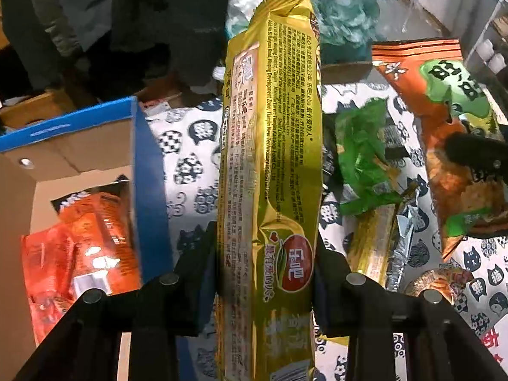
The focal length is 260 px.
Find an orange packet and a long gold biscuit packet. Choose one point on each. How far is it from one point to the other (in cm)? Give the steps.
Orange packet: pixel (90, 249), depth ≈ 18.4 cm
Long gold biscuit packet: pixel (271, 151), depth ≈ 8.4 cm
Offset across the image ≈ 17.1 cm
Depth offset = 18.4 − 8.4 = 10.0 cm
Total distance = √(offset across the image² + depth offset²) = √(17.1² + 10.0²) = 19.8 cm
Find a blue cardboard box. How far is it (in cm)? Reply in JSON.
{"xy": [61, 172], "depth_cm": 27.8}
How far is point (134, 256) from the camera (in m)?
0.204
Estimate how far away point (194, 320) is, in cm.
6.2
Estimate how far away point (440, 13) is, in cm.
118.9
